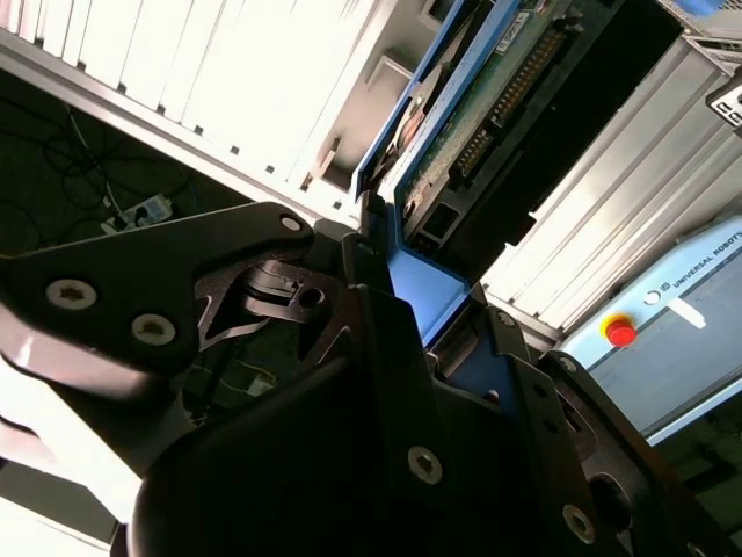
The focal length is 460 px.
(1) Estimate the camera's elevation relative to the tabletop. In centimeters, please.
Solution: approx. 46.6 cm
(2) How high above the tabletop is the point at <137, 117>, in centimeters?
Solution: approx. 0.0 cm
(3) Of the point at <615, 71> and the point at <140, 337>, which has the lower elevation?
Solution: the point at <615, 71>
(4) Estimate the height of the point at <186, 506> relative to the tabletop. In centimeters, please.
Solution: approx. 43.3 cm
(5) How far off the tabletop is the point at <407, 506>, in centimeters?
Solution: approx. 42.9 cm
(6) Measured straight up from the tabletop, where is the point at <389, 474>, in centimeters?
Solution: approx. 42.5 cm
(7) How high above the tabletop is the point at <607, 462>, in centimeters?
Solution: approx. 39.6 cm
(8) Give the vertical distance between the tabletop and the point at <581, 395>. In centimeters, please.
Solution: approx. 38.1 cm
